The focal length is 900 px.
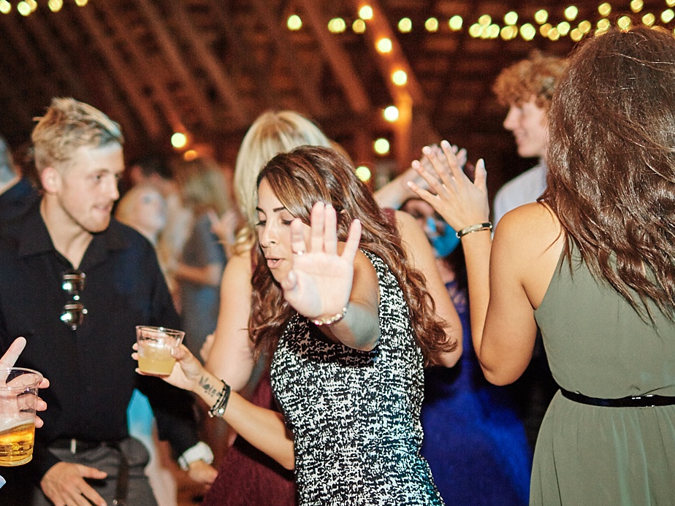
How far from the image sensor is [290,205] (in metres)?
1.77

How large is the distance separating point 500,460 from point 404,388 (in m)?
0.78

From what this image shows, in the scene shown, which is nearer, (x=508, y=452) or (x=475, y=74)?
(x=508, y=452)

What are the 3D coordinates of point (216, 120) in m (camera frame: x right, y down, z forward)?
(-1.26, -1.38, 9.38)

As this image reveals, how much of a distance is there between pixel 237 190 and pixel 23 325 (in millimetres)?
647

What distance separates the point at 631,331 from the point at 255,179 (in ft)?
3.63

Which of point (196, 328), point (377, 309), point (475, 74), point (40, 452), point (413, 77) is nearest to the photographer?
point (377, 309)

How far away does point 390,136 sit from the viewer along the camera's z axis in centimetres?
772

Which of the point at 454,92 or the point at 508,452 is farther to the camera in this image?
the point at 454,92

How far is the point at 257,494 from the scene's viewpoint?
6.95 ft

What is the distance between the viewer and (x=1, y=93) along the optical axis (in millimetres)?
11011

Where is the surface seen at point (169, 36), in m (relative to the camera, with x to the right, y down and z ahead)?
(-1.65, -2.11, 8.79)

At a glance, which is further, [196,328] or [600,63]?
[196,328]

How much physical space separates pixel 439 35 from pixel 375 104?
131 centimetres

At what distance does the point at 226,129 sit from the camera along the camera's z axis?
9.23 metres

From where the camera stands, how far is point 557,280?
162 centimetres

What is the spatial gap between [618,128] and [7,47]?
1049 cm

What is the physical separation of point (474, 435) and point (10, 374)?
1172mm

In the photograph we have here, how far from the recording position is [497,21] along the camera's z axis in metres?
8.34

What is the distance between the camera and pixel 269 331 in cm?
200

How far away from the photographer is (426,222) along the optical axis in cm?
300

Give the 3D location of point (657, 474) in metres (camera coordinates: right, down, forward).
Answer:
(0.57, 0.40, 1.62)

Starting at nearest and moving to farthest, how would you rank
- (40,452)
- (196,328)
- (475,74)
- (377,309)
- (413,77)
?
(377,309) → (40,452) → (196,328) → (413,77) → (475,74)
